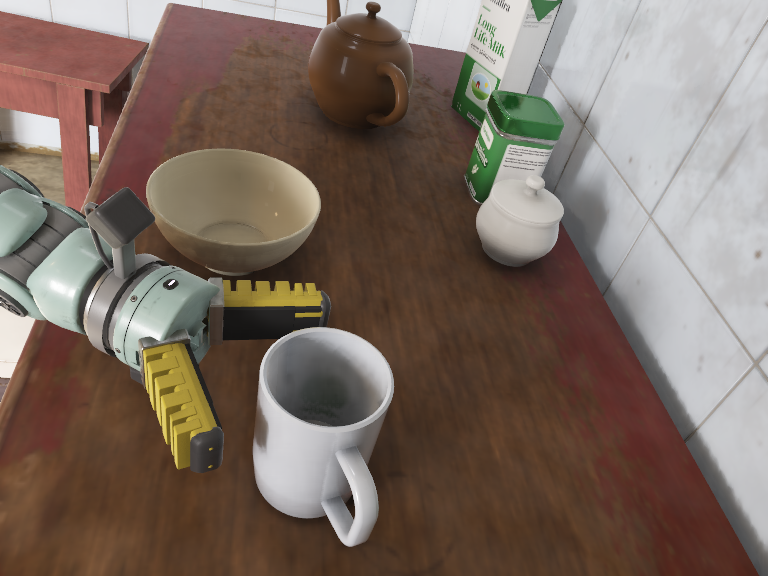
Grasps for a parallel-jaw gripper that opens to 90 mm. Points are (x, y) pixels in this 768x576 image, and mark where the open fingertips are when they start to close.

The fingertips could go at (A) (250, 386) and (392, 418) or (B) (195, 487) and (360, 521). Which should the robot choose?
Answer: A

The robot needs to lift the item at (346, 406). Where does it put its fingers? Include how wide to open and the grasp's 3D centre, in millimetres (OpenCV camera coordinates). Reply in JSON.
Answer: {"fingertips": [[242, 416], [391, 440]], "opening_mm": 90, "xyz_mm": [-39, 84, 365]}

